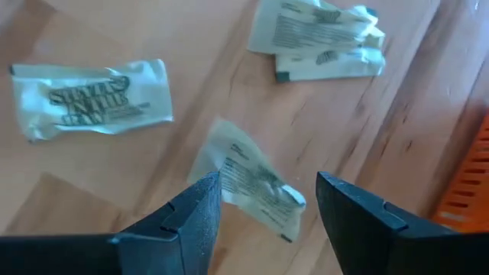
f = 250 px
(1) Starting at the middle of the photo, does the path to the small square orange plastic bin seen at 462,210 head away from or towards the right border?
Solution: towards
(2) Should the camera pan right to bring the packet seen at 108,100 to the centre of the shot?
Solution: no
